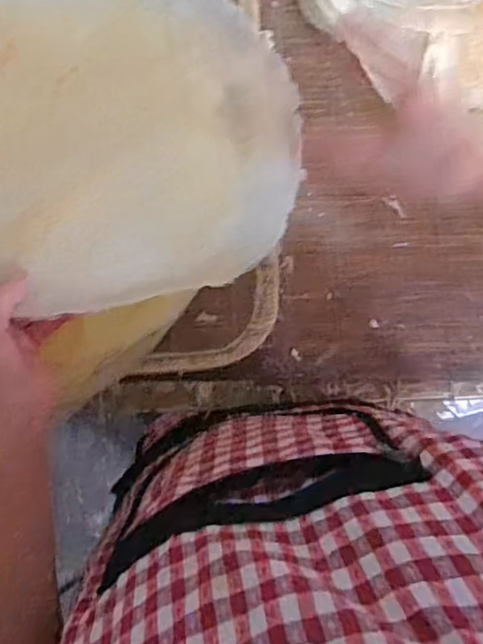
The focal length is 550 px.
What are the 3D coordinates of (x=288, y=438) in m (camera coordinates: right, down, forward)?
(0.029, 0.071, 0.383)

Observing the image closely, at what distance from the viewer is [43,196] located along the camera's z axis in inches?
15.82

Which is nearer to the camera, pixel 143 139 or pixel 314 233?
pixel 143 139

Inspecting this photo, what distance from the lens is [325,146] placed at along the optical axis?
0.50 meters

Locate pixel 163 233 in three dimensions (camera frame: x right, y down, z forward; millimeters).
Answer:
(-62, -72, 427)

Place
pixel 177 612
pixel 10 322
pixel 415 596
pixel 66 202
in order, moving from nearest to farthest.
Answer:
1. pixel 415 596
2. pixel 177 612
3. pixel 10 322
4. pixel 66 202

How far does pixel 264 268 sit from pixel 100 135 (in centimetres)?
17.7

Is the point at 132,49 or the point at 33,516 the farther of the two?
the point at 132,49

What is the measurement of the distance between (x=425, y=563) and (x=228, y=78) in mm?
392

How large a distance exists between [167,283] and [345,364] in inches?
7.16

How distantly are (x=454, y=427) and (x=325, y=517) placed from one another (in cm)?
107.8

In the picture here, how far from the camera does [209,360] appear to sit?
472 mm

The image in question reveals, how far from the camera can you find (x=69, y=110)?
434 millimetres

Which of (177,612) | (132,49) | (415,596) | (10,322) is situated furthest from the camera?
(132,49)

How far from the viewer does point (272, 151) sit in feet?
1.51

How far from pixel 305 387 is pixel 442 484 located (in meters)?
0.20

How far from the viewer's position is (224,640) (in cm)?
24.4

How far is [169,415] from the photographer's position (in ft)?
1.61

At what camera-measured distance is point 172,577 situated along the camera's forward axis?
0.933ft

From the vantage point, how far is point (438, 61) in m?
0.49

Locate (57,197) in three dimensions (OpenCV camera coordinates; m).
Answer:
(-0.142, -0.097, 0.405)

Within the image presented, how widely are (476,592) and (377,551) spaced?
41 millimetres

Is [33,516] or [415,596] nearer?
[415,596]
